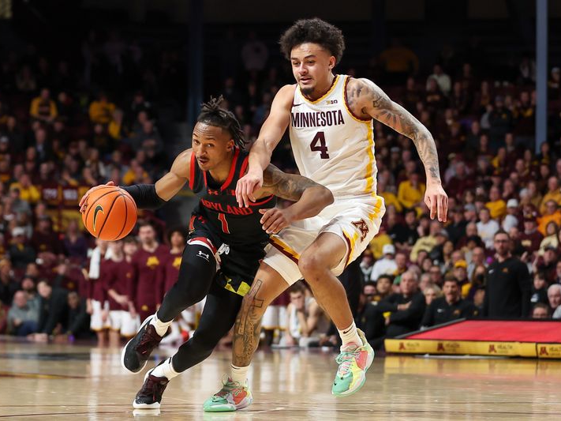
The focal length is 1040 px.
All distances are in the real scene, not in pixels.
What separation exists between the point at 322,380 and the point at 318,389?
2.58 feet

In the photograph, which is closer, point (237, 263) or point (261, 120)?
point (237, 263)

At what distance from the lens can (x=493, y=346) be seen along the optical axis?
11.2 m

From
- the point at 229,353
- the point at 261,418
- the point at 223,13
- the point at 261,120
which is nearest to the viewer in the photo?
the point at 261,418

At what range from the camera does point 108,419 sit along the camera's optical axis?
18.3 ft

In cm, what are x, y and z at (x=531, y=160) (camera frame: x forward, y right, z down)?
(1581, 382, -76)

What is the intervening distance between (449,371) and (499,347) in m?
1.94

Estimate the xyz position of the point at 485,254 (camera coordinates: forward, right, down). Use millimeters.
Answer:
(14046, 2776, 598)

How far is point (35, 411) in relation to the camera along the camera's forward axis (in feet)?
19.3

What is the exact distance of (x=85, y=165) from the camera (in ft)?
63.8

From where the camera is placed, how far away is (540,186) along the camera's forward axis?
15044 millimetres

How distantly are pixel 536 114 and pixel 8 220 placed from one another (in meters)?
9.30

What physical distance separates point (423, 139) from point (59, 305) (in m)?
11.6

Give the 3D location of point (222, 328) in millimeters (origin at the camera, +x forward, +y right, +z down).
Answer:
(6226, -351, 708)

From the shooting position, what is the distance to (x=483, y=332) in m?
11.5

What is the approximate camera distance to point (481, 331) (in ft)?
38.0

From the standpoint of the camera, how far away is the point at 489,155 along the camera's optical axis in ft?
56.1

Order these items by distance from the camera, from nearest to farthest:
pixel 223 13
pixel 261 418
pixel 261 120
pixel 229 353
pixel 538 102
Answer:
pixel 261 418, pixel 229 353, pixel 538 102, pixel 261 120, pixel 223 13

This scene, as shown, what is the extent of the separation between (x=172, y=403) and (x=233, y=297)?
87 centimetres

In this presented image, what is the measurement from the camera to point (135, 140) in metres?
20.4

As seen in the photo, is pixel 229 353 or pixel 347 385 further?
pixel 229 353

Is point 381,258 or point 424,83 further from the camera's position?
point 424,83

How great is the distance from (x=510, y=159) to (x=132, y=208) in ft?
37.3
